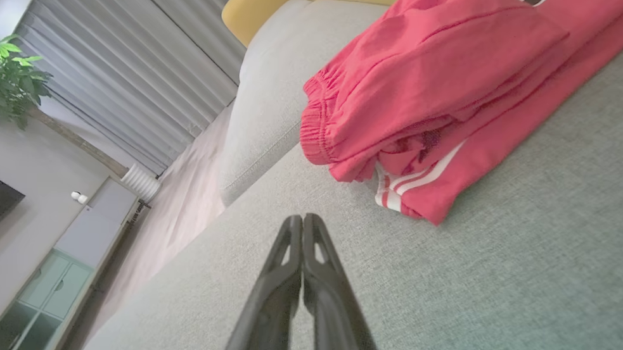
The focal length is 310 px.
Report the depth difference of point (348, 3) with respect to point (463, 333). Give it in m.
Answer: Looks like 0.78 meters.
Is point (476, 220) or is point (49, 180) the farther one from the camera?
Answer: Farther: point (49, 180)
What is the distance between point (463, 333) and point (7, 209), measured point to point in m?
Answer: About 3.21 meters apart.
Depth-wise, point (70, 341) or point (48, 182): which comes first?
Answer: Point (70, 341), it seems.
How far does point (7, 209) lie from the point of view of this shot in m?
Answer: The camera is 2.24 meters from point (7, 209).
